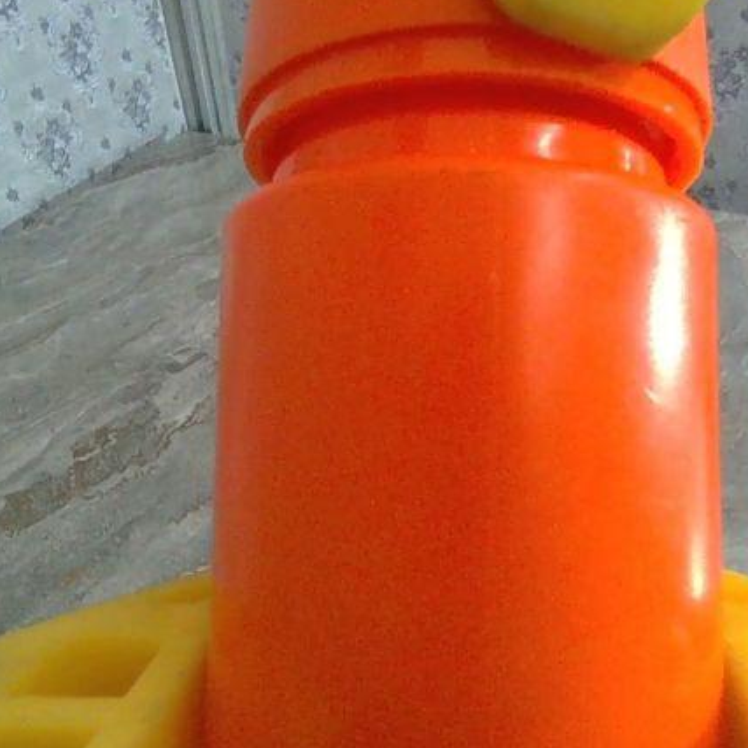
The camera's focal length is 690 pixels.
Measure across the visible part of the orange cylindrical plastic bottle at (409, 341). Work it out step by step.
True size: about 4.4 cm
Endpoints: (221, 341), (715, 341)
Size in the image = 715 - 221 = 494 px
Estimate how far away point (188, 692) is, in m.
0.060
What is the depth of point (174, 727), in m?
0.057
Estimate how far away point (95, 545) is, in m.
0.317
